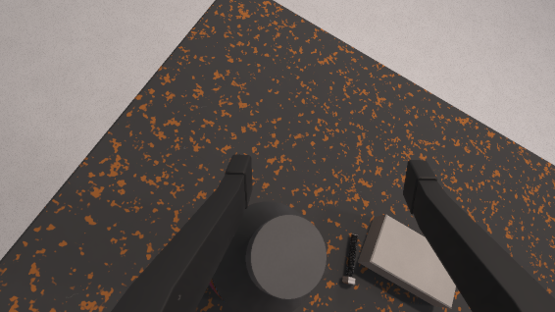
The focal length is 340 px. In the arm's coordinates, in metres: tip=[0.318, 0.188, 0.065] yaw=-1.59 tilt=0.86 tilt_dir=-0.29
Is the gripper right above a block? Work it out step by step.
Block: at (407, 261)
Spot straight below the gripper: (272, 210)
Error right in the picture ≈ 0.103 m
Error up in the picture ≈ -0.033 m
Picture right, in the arm's axes = (cos(yaw), sin(yaw)) = (cos(-1.59), sin(-1.59)) = (-0.019, -1.000)
Picture up, in the arm's axes = (-sin(yaw), cos(yaw)) = (1.000, -0.019)
Move = error right * picture right + error up * picture up = 0.103 * (-0.019, -1.000) + (-0.033) * (1.000, -0.019) = (-0.035, -0.102) m
New position = tip + move = (0.318, 0.188) + (-0.035, -0.102) = (0.283, 0.086) m
Distance to move = sqrt((-0.035)^2 + (-0.102)^2) = 0.108 m
Lined up (within 0.02 m)? 0.108 >= 0.02, so no
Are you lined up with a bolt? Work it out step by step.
Bolt: at (351, 261)
Spot straight below the gripper: (272, 210)
Error right in the picture ≈ 0.063 m
Error up in the picture ≈ -0.035 m
Picture right, in the arm's axes = (cos(yaw), sin(yaw)) = (cos(-1.59), sin(-1.59)) = (-0.019, -1.000)
Picture up, in the arm's axes = (-sin(yaw), cos(yaw)) = (1.000, -0.019)
Move = error right * picture right + error up * picture up = 0.063 * (-0.019, -1.000) + (-0.035) * (1.000, -0.019) = (-0.036, -0.062) m
New position = tip + move = (0.318, 0.188) + (-0.036, -0.062) = (0.282, 0.126) m
Distance to move = sqrt((-0.036)^2 + (-0.062)^2) = 0.072 m
Lined up (within 0.02 m)? 0.072 >= 0.02, so no
